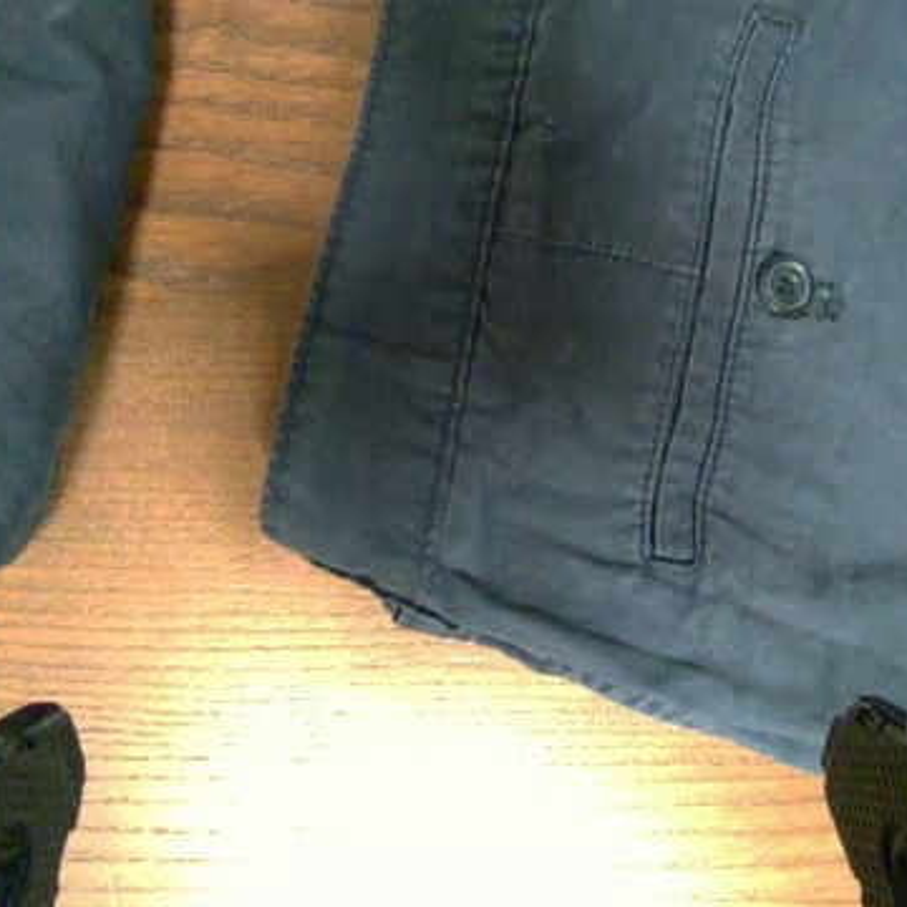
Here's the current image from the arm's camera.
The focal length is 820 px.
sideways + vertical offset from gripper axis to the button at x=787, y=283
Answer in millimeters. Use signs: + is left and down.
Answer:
(-83, -21)
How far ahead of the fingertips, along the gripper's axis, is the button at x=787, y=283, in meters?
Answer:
0.132
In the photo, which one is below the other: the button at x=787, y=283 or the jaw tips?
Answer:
the jaw tips
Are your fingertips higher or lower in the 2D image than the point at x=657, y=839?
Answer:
higher
